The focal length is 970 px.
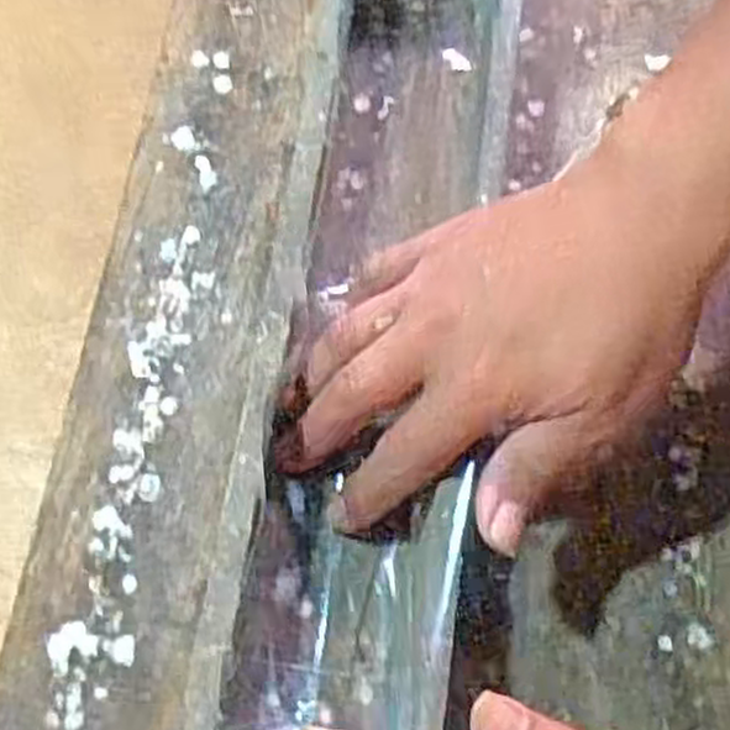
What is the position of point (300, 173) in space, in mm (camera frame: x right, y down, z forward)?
(-26, -77, 391)

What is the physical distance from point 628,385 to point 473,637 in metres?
0.115

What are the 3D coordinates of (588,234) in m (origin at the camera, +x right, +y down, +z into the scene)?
(0.072, -0.043, 0.324)

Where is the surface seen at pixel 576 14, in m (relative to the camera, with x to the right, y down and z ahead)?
(0.102, -0.171, 0.486)

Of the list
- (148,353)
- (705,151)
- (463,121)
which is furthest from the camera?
(463,121)

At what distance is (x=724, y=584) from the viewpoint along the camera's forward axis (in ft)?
1.296

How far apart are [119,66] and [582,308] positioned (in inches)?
12.22

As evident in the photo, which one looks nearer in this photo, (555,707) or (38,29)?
(555,707)

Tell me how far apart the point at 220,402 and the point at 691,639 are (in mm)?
207

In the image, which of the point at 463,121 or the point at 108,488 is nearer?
the point at 108,488

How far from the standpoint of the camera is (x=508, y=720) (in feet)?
0.976

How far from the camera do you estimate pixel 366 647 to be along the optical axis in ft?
1.218

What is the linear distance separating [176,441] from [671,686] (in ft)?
0.699

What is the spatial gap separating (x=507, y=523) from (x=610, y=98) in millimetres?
240

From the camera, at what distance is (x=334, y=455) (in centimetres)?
38.3

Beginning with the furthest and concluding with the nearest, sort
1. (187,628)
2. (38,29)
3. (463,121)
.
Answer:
(38,29) → (463,121) → (187,628)

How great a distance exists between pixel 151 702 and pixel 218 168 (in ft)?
0.752

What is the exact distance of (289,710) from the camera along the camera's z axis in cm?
35.9

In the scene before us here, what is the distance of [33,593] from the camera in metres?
0.362

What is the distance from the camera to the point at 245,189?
433mm

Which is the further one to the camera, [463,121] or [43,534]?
[463,121]

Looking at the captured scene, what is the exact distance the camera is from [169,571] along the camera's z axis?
37.3 cm

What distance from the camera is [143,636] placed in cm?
36.4
